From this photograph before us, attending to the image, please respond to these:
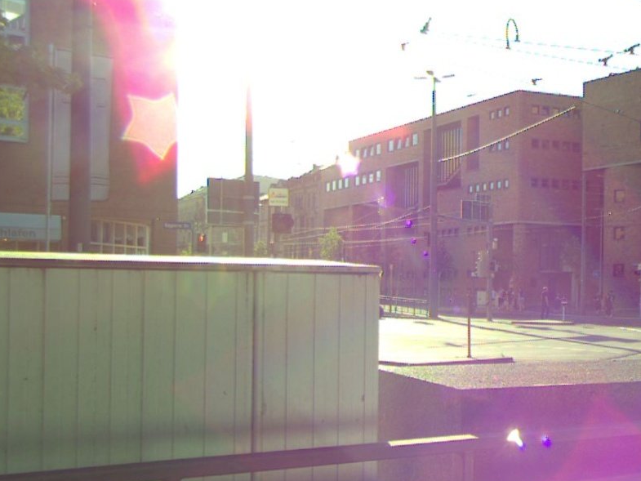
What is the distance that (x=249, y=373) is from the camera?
543 inches

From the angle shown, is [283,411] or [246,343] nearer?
[283,411]

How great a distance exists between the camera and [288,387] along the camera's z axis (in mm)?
12405

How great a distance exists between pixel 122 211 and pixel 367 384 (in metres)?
17.5

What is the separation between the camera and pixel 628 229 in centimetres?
7021

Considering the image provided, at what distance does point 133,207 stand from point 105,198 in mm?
880

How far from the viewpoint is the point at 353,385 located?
494 inches

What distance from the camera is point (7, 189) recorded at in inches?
1068

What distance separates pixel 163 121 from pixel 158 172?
5.59 feet

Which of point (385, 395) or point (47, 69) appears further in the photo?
point (47, 69)

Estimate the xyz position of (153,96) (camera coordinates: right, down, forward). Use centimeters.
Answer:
(-550, -466, 2876)

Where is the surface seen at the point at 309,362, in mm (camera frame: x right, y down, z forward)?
(-179, 2331, 15953)

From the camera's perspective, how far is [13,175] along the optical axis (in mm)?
27197

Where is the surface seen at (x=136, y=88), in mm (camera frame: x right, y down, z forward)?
(-6021, -4858, 28594)

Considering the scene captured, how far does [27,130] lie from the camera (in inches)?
1079

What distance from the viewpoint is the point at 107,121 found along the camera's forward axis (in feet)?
92.6

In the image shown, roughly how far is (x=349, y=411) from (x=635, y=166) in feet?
220

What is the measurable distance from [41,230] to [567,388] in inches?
618

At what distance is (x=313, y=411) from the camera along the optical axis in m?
9.97

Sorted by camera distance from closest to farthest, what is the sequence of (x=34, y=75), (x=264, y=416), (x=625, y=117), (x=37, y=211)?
(x=264, y=416) → (x=34, y=75) → (x=37, y=211) → (x=625, y=117)

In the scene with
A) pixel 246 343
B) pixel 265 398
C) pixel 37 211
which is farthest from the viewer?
pixel 37 211

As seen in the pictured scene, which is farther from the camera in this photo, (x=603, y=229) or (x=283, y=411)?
(x=603, y=229)

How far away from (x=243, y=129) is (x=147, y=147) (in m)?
5.75
